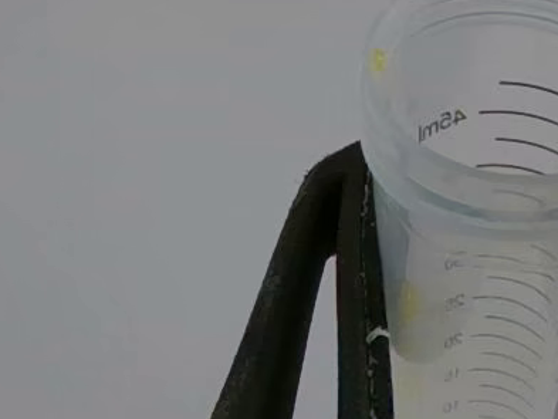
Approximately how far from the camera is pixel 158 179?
34.4cm

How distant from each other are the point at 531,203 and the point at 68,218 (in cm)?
24.0

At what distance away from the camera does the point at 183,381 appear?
33.4 cm

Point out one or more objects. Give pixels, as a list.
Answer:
- clear test tube (496,253)

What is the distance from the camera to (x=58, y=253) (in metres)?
0.34

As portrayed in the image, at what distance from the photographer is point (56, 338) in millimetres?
335

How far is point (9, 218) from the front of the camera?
0.34m

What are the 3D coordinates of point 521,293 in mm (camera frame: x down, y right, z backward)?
(13, 38, -139)

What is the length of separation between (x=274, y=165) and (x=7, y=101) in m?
0.10

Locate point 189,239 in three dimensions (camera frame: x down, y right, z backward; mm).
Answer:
(11, -30, -341)

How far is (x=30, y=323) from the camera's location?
336mm

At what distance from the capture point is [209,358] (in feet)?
1.10

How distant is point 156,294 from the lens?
0.34 m
